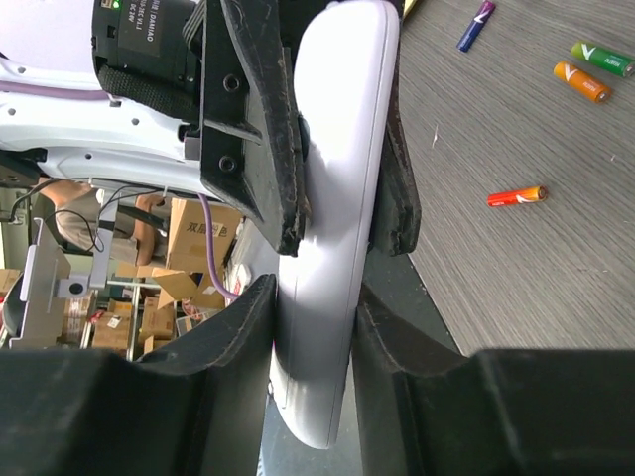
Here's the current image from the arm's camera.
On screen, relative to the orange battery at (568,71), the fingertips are lower.
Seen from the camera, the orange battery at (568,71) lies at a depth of 26 centimeters.
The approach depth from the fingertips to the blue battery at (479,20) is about 28 centimeters.
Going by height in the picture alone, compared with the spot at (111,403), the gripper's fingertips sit higher.
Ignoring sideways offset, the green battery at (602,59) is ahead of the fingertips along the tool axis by 16 centimeters.
